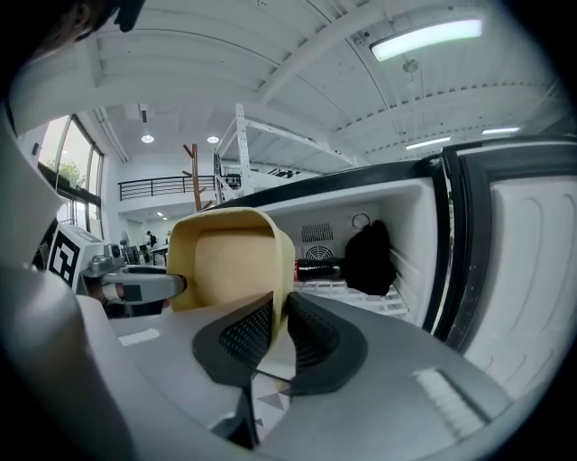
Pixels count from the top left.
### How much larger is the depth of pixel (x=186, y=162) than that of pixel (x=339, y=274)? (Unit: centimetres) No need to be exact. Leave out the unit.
443

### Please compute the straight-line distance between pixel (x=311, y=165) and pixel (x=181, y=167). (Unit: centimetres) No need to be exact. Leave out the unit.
585

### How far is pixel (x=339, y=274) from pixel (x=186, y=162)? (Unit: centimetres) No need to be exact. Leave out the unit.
689

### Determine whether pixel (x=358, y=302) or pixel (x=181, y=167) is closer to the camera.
pixel (x=358, y=302)

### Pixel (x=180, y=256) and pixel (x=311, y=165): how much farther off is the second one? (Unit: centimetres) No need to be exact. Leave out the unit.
166

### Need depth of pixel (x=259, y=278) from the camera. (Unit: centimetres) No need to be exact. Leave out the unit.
13

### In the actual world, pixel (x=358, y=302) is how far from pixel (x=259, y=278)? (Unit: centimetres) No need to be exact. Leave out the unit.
21

